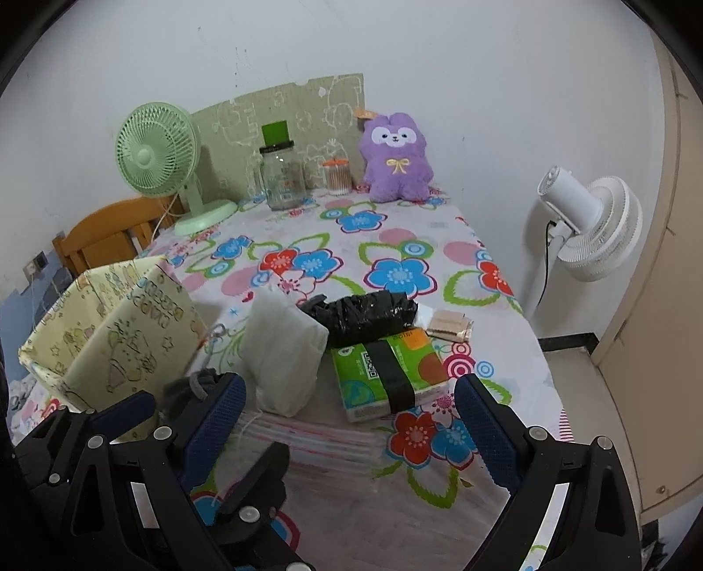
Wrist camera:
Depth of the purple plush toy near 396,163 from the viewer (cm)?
46.6
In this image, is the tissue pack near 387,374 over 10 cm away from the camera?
yes
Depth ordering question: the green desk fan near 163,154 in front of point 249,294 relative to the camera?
no
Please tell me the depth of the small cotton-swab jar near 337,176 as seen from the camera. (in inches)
21.3
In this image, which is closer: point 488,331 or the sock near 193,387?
sock near 193,387
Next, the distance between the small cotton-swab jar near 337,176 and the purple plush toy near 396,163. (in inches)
5.4
